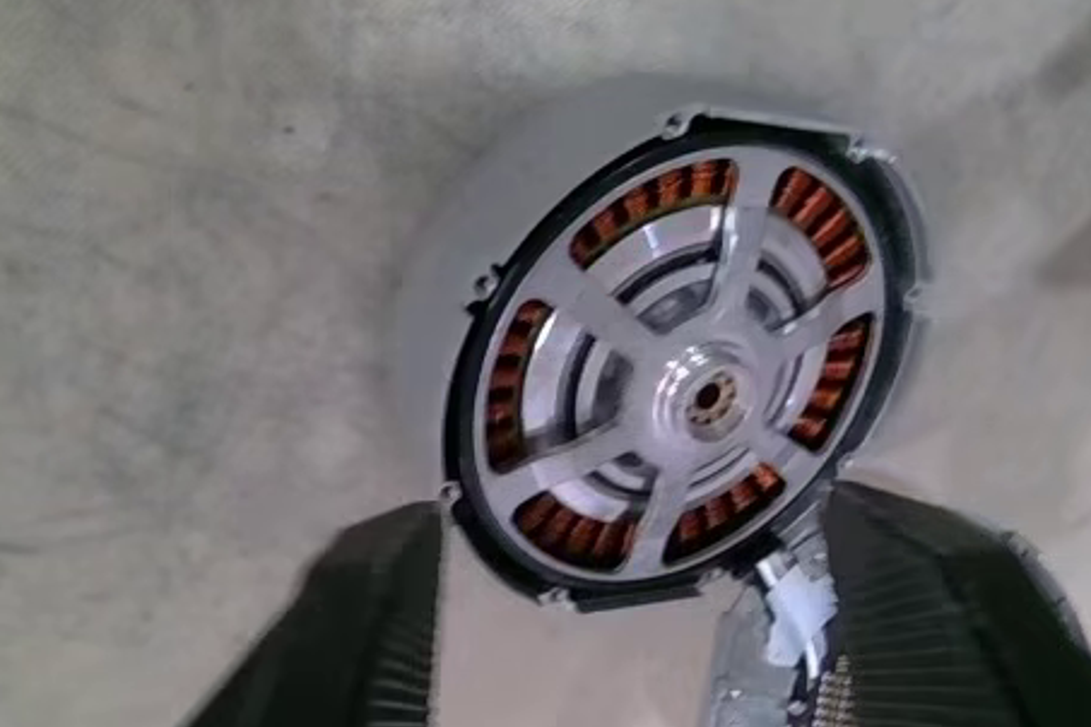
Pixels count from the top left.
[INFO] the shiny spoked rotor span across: 7.9 cm
